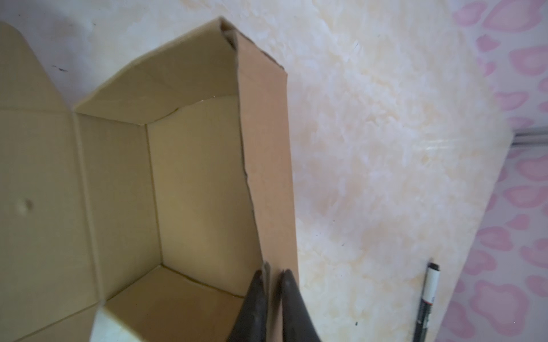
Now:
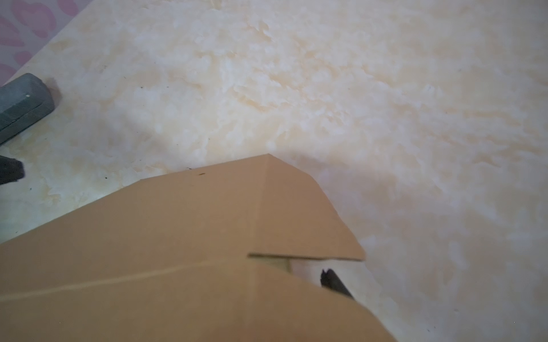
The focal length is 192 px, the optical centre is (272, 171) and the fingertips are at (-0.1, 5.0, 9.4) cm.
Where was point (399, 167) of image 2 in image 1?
[322, 115]
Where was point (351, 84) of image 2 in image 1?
[297, 12]
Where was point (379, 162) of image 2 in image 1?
[308, 108]
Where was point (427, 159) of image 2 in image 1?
[341, 112]
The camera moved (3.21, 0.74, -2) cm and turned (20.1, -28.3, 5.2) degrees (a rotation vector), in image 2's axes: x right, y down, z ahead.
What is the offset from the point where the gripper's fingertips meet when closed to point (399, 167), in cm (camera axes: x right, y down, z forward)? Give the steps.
In image 1: (322, 115)
Lens distortion: small
With the camera's turn undone = (322, 115) rotated by (-20.1, 28.3, -5.2) degrees = (440, 169)
Shift in x = 440 - 399 = 41 px
Pixels from centre = 440 - 272 = 168 px
Depth = (focal length * move right - pixels from centre * move ahead) / shift = (192 * 3.21 - 168 * (-2)) / 41 = (616.32 - (-336)) / 41 = 952.32 / 41 = 23.2 cm
Right of the camera = (x - centre x) * depth / focal length = (399 - 272) * 23.2 / 192 = 15.3 cm
Down from the camera = (y - centre y) * depth / focal length = (167 - 171) * 23.2 / 192 = -0.5 cm
Offset = (right, down, depth) - fingertips = (15.3, -0.5, 23.2) - (-0.1, 5.0, 9.4) = (15.4, -5.5, 13.8) cm
If I closed now, would that point be between the fingertips? no
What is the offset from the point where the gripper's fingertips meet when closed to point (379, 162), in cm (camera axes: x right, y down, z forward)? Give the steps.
In image 1: (308, 108)
Lens distortion: small
With the camera's turn undone = (308, 108) rotated by (-20.1, 28.3, -5.2) degrees = (417, 164)
Shift in x = 417 - 379 = 38 px
Pixels from centre = 417 - 272 = 145 px
Depth = (focal length * move right - pixels from centre * move ahead) / shift = (192 * 3.21 - 145 * (-2)) / 38 = (616.32 - (-290)) / 38 = 906.32 / 38 = 23.9 cm
Right of the camera = (x - centre x) * depth / focal length = (379 - 272) * 23.9 / 192 = 13.3 cm
Down from the camera = (y - centre y) * depth / focal length = (162 - 171) * 23.9 / 192 = -1.1 cm
Offset = (right, down, depth) - fingertips = (13.3, -1.1, 23.9) - (-0.1, 5.0, 9.4) = (13.4, -6.1, 14.5) cm
If I closed now, would that point be between the fingertips? no
